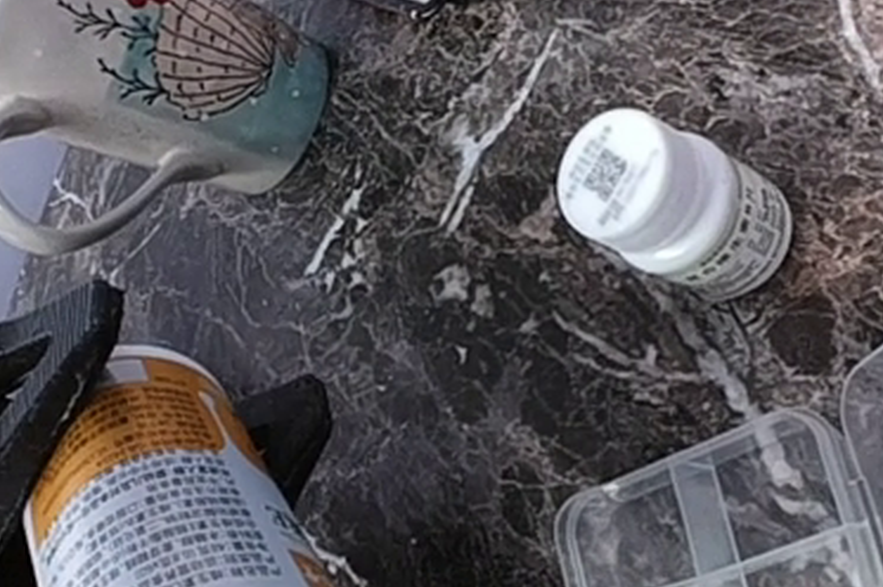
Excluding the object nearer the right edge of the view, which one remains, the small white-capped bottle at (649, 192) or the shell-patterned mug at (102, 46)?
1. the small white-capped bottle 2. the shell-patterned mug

2

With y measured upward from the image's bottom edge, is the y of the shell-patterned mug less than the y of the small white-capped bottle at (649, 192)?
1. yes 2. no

2

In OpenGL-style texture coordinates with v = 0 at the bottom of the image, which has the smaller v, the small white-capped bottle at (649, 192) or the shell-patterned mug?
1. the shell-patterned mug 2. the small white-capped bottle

2

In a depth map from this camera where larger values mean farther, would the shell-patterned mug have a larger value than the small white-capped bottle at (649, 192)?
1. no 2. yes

2

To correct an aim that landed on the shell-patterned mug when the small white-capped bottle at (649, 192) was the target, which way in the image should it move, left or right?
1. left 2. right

2

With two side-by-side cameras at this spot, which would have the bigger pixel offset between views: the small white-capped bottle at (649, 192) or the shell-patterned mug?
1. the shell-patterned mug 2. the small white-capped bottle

2

